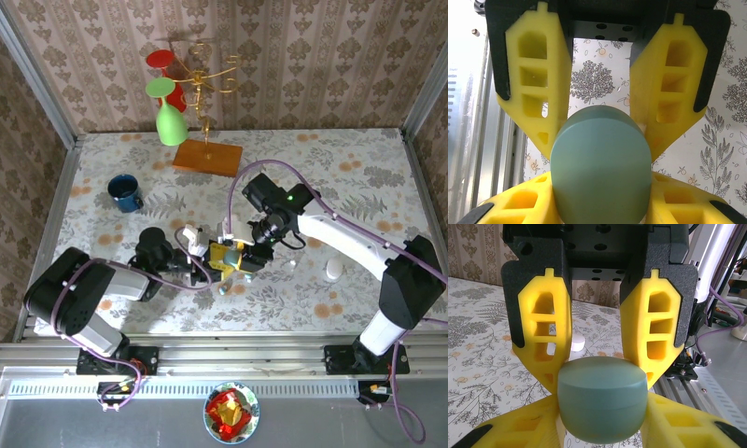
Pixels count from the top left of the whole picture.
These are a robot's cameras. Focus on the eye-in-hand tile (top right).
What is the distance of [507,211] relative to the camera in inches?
2.28

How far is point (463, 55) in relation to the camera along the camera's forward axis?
11.43 inches

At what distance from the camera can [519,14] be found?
0.064m

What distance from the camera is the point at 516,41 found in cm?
6.7

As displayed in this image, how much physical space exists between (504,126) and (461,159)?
85 millimetres

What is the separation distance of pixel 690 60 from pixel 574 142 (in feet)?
0.179

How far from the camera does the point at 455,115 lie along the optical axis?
0.278 meters

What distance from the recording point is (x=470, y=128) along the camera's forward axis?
27.2 centimetres

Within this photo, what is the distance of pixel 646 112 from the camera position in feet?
0.259

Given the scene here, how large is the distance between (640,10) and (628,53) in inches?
6.67

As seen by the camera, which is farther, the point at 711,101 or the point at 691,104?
the point at 711,101

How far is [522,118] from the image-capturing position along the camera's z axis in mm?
76

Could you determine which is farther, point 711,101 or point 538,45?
point 711,101

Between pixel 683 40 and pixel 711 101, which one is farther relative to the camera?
pixel 711 101

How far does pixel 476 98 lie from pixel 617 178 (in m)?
0.288

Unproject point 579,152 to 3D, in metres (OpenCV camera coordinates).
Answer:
(-0.007, 0.015, 0.067)

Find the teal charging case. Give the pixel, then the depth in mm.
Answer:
(601, 168), 68 mm

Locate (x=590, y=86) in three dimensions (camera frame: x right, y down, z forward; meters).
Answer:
(-0.012, -0.035, 0.250)
